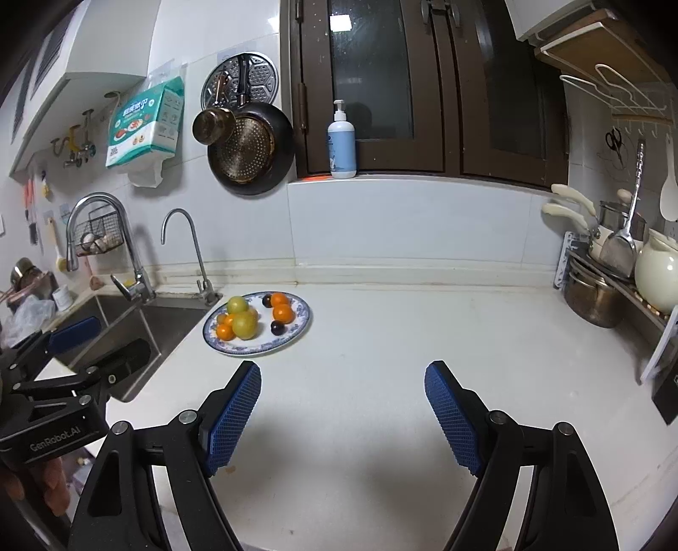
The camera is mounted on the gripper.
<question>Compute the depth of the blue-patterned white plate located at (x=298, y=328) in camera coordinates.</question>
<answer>45.7 centimetres</answer>
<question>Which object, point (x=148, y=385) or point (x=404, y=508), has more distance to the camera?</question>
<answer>Point (x=148, y=385)</answer>
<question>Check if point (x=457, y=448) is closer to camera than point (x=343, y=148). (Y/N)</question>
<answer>Y</answer>
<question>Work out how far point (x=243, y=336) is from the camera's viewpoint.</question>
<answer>43.2 centimetres</answer>
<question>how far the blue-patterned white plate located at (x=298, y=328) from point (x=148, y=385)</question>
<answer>29.6 centimetres</answer>
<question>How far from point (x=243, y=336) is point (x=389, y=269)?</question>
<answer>35.5 centimetres</answer>
